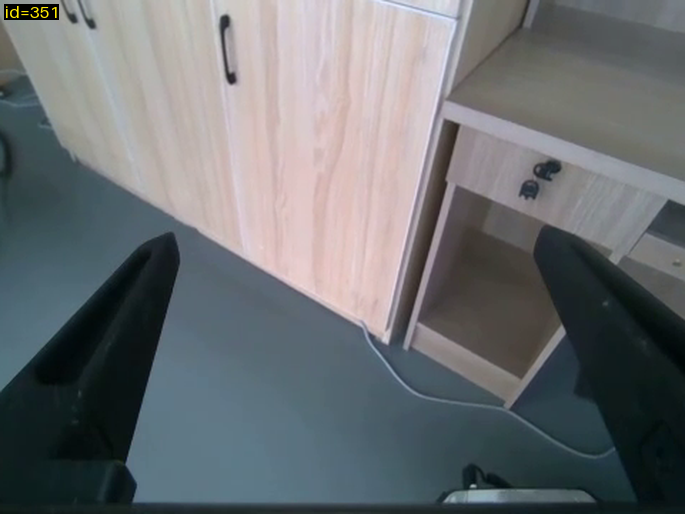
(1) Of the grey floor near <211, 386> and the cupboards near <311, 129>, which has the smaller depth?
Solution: cupboards
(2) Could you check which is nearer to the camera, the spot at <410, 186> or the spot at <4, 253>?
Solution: spot at <410, 186>
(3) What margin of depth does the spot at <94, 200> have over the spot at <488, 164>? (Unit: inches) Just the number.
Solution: 26.7
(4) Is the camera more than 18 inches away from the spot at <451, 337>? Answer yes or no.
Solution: Yes.
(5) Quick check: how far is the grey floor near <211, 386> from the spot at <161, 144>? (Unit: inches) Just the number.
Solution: 22.9
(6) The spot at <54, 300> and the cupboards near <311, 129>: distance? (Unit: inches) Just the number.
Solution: 32.8
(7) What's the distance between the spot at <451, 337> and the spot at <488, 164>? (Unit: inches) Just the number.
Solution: 18.3
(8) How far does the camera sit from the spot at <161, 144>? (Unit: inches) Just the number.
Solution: 43.6
